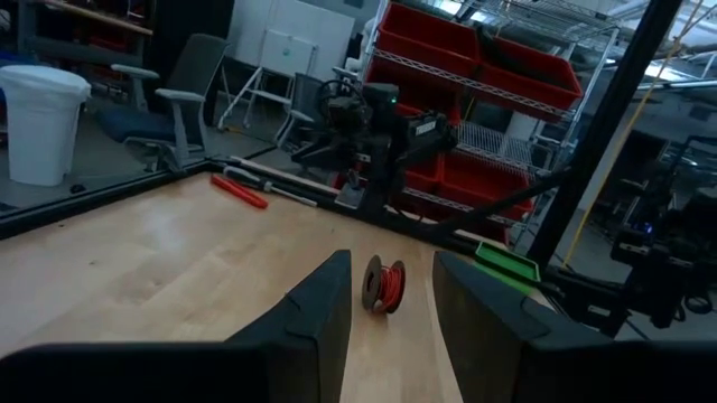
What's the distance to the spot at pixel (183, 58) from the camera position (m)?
2.259 m
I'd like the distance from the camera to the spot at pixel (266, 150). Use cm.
417.5 cm
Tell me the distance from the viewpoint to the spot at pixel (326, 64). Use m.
5.024 m
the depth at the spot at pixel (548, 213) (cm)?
73.9 cm
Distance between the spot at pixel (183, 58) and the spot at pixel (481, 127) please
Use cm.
192.9 cm
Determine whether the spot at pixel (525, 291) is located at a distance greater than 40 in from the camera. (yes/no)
no
